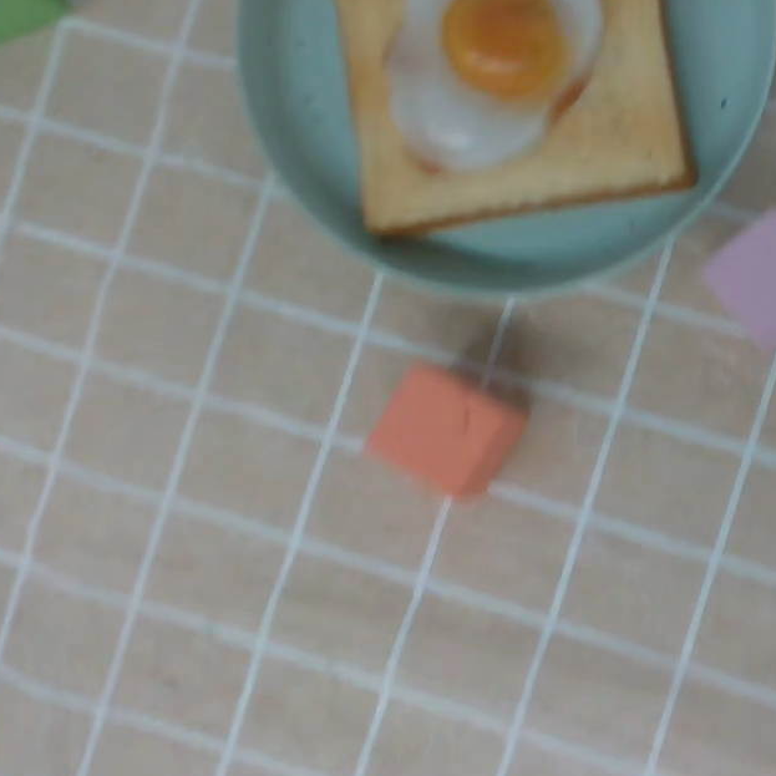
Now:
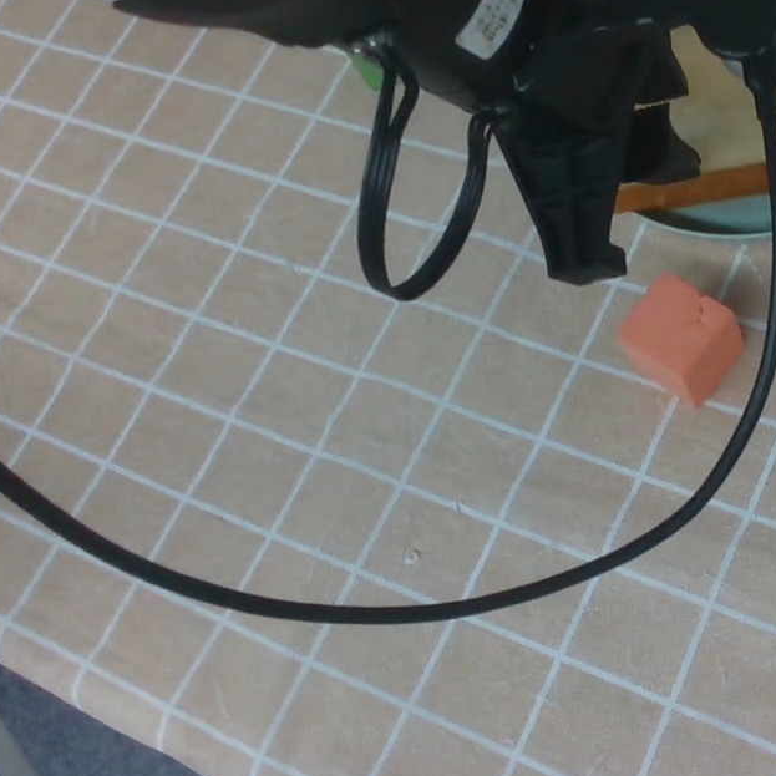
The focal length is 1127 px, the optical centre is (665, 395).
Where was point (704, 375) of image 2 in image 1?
[481, 475]
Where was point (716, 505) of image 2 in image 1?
[514, 612]
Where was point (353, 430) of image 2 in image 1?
[65, 531]
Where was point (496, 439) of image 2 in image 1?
[244, 539]
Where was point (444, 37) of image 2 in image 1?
moved
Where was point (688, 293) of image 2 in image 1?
[450, 392]
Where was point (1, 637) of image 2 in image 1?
out of view
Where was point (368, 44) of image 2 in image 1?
moved
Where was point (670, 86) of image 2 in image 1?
moved
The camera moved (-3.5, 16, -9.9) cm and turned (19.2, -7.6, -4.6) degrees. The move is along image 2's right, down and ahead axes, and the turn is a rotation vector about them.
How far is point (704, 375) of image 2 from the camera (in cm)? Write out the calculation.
Match in image 1: (481, 475)
Lens distortion: small
With the camera's turn undone = (481, 475) rotated by (-19.2, 7.6, 4.6) degrees = (602, 865)
Shift in y = 865 - 375 = 490 px
Pixels from centre = 865 - 395 = 470 px
Depth = (focal length * move down - pixels from centre * move ahead) / shift = (1127 * 16 - 470 * (-9.9)) / 490 = (18032 - (-4653)) / 490 = 22685 / 490 = 46.3 cm
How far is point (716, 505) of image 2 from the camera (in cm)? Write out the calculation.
Match in image 1: (514, 612)
Lens distortion: small
With the camera's turn undone = (514, 612) rotated by (-19.2, 7.6, 4.6) degrees = (620, 1034)
Shift in y = 1034 - 505 = 529 px
Pixels from centre = 1034 - 395 = 639 px
Depth = (focal length * move down - pixels from centre * move ahead) / shift = (1127 * 16 - 639 * (-9.9)) / 529 = (18032 - (-6326.1)) / 529 = 24358.1 / 529 = 46.0 cm
